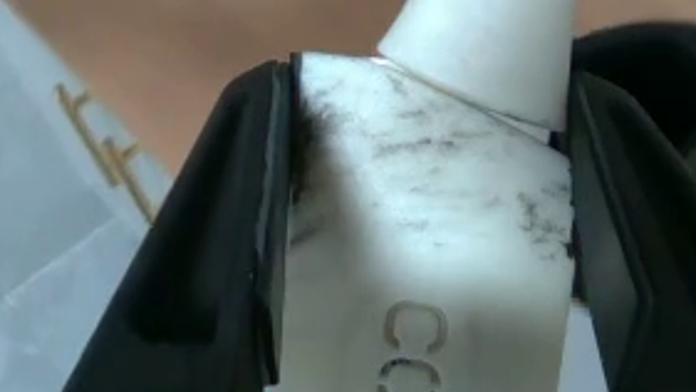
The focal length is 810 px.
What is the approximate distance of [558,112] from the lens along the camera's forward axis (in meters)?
0.129

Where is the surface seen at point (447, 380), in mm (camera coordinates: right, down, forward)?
(15, 28, 127)

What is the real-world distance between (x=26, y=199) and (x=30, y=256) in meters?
0.132

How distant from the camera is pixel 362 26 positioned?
0.614m

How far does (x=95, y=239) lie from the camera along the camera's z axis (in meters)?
1.466

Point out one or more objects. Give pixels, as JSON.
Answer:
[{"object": "white utensil", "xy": [447, 244]}]

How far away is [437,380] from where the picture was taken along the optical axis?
127 millimetres

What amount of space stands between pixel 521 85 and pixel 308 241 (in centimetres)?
4.2

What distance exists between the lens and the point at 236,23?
25.04 inches

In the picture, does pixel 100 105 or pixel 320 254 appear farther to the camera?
pixel 100 105

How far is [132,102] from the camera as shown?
0.600 metres

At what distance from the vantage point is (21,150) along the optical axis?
1218 mm

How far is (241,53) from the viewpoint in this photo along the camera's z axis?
0.613m

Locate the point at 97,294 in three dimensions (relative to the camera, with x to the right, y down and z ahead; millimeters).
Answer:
(-424, 163, 1407)

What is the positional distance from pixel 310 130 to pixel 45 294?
4.572ft
